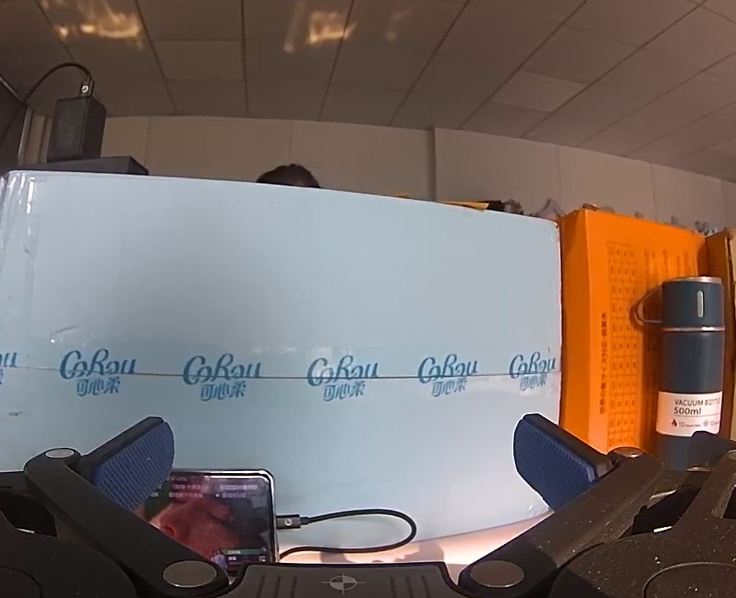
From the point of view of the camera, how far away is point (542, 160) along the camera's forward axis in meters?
4.313

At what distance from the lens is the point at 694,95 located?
3071mm

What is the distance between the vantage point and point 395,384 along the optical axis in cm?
38.5

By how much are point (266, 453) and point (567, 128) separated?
4310 mm

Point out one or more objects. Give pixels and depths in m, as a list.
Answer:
- light blue carton [274,344]: 0.355 m
- lit phone [218,516]: 0.310 m

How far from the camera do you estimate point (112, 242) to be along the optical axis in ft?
1.052

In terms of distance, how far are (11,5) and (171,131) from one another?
1.887 m

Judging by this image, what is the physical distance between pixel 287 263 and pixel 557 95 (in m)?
3.702

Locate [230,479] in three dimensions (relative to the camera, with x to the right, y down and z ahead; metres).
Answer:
(-0.089, 0.119, 0.323)

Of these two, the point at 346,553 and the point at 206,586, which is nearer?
the point at 206,586

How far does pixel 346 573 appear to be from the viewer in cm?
6.1

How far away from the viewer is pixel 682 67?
274.2 cm

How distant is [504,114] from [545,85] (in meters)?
0.575

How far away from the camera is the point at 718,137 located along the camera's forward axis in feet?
12.082

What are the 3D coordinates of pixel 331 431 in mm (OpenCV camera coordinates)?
(-26, 94, 364)

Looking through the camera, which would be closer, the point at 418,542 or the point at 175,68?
the point at 418,542

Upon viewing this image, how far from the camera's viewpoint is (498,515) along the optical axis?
1.357 ft

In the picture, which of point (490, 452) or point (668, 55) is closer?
point (490, 452)
